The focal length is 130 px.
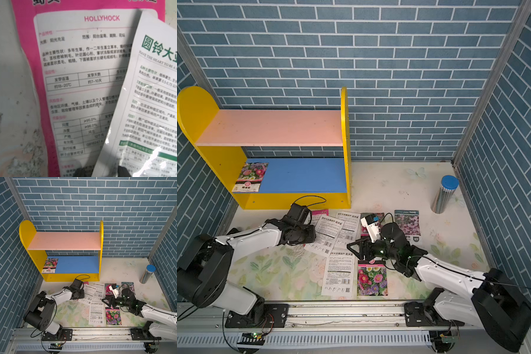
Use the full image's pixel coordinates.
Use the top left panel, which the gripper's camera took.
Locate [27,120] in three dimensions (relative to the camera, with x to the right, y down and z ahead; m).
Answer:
(-0.041, 0.021, 0.092)

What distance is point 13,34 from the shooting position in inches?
3.54

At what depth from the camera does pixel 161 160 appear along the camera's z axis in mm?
97

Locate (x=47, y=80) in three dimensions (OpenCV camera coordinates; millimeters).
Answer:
(-28, -5, 92)

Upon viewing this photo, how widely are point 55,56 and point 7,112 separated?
47 millimetres

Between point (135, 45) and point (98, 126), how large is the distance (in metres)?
0.063

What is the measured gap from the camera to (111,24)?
0.303 ft

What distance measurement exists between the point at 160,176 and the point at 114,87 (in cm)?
8.1

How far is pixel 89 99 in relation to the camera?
9.4 centimetres

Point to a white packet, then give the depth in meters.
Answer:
[169, 102], 0.094 meters

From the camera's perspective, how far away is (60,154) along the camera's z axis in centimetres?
9.4

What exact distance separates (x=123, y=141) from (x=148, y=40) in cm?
7.5

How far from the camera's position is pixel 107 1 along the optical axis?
0.091 m

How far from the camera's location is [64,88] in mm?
92

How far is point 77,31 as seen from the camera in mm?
91
